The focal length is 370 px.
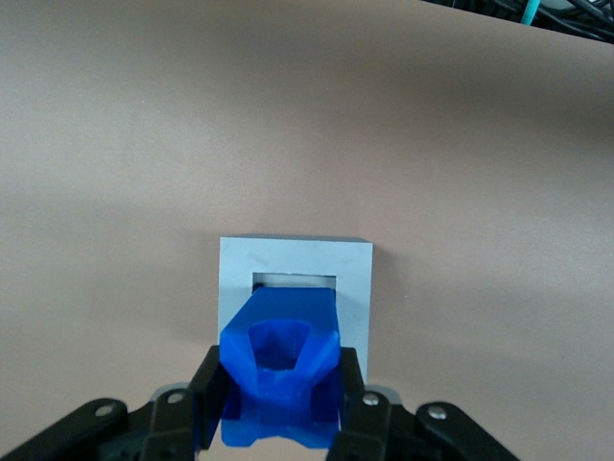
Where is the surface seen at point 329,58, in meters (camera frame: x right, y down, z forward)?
(0.015, -0.139, 0.295)

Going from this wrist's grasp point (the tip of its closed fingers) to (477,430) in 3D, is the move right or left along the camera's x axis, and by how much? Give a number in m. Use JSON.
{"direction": "right", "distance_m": 0.051}

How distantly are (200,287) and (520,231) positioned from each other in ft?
0.852

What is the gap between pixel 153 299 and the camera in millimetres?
300

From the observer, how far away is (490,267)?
292 millimetres

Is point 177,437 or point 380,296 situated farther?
point 380,296

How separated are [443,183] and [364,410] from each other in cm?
23.0

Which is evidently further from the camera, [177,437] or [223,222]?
[223,222]

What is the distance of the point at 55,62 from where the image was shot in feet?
0.986

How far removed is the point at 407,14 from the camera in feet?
0.962

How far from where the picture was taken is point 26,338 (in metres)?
0.303

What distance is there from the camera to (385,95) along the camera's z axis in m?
0.294

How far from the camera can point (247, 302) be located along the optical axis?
182 mm

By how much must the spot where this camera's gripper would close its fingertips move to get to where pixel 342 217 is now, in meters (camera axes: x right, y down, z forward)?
(0.035, -0.064, 0.140)

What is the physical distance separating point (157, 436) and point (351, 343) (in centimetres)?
14.6

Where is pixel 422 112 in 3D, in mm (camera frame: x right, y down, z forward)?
(88, -94, 293)

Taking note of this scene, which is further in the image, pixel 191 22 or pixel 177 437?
pixel 191 22

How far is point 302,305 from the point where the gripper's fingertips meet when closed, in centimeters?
2.9

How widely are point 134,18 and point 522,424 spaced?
0.452 metres

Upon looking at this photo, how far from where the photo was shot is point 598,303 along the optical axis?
0.951 feet

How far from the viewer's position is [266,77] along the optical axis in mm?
296

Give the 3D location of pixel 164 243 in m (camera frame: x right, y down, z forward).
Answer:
(-0.119, 0.010, 0.299)

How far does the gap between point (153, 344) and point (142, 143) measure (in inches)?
6.45

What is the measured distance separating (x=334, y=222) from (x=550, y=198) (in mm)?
172

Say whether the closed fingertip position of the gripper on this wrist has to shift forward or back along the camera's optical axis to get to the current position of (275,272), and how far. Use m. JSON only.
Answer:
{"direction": "forward", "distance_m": 0.061}
